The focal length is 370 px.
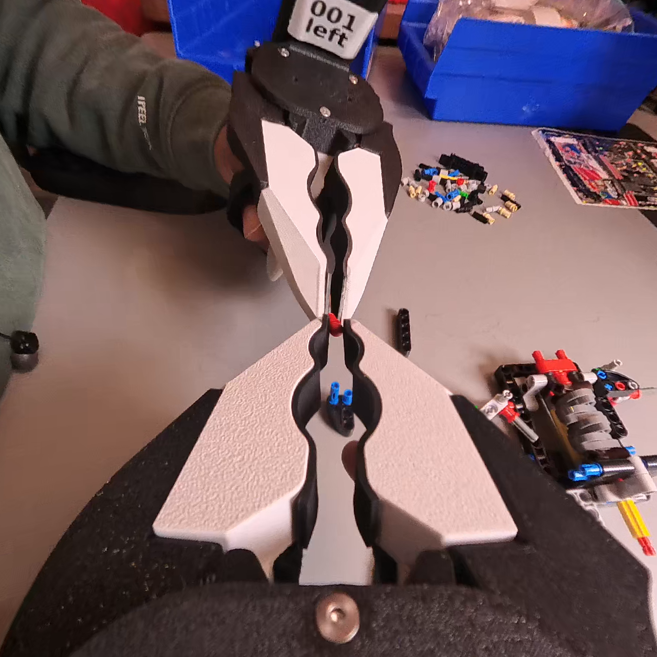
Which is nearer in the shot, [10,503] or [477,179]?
[10,503]

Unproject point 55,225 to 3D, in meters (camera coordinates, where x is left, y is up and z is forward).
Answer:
(0.216, 0.079, 0.311)

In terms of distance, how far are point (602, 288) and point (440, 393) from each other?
11.70 inches

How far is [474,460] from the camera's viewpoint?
0.243ft

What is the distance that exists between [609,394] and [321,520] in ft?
0.59

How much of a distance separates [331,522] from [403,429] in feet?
0.40

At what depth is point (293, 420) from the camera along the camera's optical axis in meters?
0.09

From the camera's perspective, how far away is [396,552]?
0.228 feet

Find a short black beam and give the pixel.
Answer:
(404, 330)

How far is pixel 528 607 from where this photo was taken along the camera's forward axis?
0.05 meters

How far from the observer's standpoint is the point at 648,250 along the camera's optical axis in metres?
0.35

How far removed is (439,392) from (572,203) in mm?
399

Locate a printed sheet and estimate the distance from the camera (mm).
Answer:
(636,173), 445 mm

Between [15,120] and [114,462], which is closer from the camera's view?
[114,462]

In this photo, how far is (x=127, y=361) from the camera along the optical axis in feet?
0.76

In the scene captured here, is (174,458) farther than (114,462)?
No

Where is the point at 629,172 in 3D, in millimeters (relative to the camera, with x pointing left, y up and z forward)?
(-354, 179, 443)

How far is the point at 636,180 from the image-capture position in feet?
1.42

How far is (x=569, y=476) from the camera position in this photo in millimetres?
173
